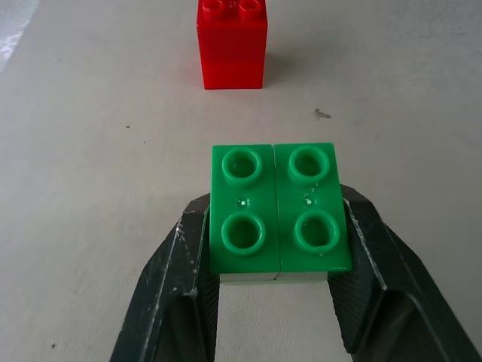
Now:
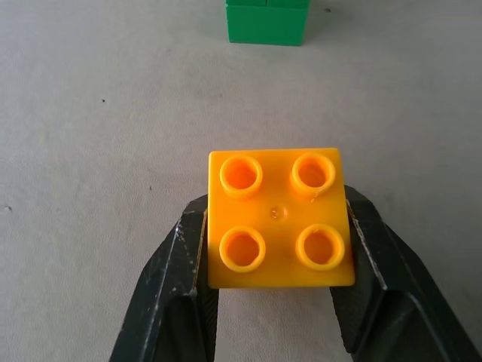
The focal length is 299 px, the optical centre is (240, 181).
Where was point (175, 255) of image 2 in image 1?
on the gripper
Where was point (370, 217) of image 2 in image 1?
on the gripper
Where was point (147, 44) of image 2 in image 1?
[105, 264]
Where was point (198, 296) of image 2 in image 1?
on the gripper
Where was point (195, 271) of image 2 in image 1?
on the gripper
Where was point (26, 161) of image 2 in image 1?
out of view
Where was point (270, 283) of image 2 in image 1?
moved
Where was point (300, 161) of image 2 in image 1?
moved
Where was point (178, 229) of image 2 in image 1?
on the gripper
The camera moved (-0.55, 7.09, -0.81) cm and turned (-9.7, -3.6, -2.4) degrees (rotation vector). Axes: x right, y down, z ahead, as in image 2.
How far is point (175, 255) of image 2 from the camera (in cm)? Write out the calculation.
Same point in image 1: it moves with the camera, so can't triangulate
Estimated depth ≈ 6.9 cm
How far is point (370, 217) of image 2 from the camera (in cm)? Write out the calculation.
Same point in image 1: it moves with the camera, so can't triangulate
Estimated depth ≈ 7.5 cm
